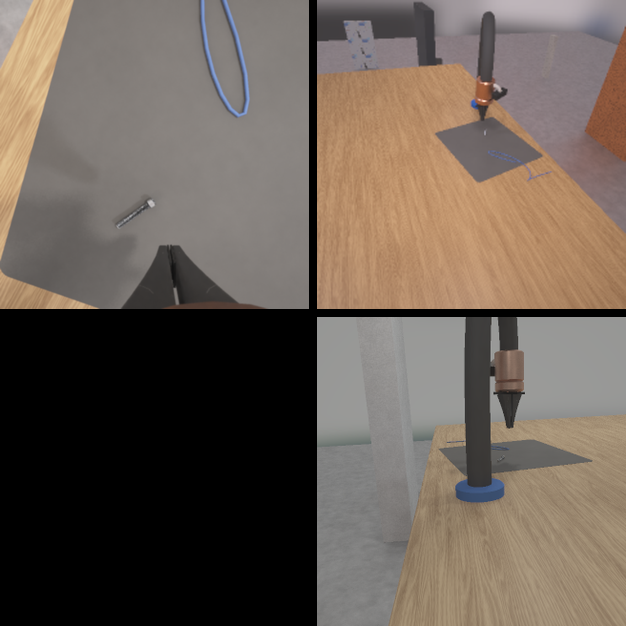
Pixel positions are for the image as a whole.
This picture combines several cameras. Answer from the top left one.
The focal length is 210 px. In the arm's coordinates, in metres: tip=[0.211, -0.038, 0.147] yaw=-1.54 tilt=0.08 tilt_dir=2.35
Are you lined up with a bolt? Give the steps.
Bolt: at (137, 213)
Spot straight below the gripper: (167, 213)
Error right in the image: about -0.029 m
Error up in the image: about 0.002 m
Image right, in the arm's axes = (cos(yaw), sin(yaw)) = (cos(-1.54), sin(-1.54)) = (0.031, -1.000)
Image up, in the arm's axes = (-sin(yaw), cos(yaw)) = (1.000, 0.031)
Move = error right * image right + error up * image up = -0.029 * (0.031, -1.000) + 0.002 * (1.000, 0.031) = (0.001, 0.029) m
Goal = tip + move = (0.211, -0.038) + (0.001, 0.029) = (0.212, -0.009) m
Length of the move = sqrt(0.001^2 + 0.029^2) = 0.029 m
Lined up (within 0.02 m)? 0.029 >= 0.02, so no
